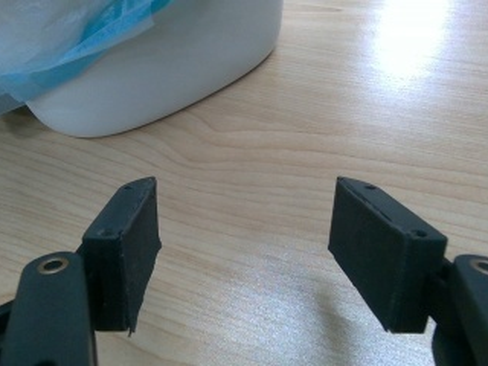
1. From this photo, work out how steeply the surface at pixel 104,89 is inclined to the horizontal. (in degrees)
83°.
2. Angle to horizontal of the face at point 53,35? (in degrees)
89°.
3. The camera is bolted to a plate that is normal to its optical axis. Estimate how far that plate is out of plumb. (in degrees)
50°.
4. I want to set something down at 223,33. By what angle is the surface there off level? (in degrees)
87°.
